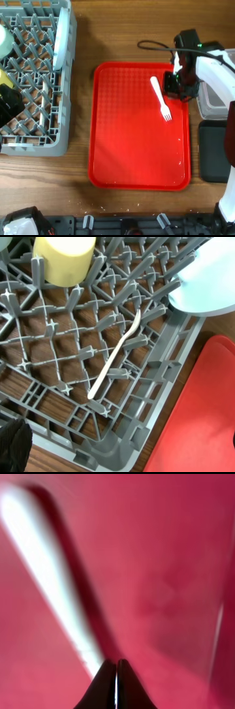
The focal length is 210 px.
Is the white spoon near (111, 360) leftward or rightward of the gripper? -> Measured against the claw, the white spoon near (111, 360) lies left.
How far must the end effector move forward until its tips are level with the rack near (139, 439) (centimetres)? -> The along-axis distance from the fingertips to the rack near (139, 439) works out to 12.2 cm.
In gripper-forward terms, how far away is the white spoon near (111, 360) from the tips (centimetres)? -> The forward offset of the white spoon near (111, 360) from the gripper's fingertips along the gripper's axis is 21.4 cm.
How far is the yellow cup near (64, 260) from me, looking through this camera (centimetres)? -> The camera sees the yellow cup near (64, 260) at a depth of 23.9 cm.
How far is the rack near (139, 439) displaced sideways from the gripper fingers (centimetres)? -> I need to move sideways to line up with the rack near (139, 439), and the move is 0.9 cm to the right.
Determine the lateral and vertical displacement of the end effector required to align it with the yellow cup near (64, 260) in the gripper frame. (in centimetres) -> To point right at the yellow cup near (64, 260), I need to shift 7.7 cm to the left and 6.3 cm up.
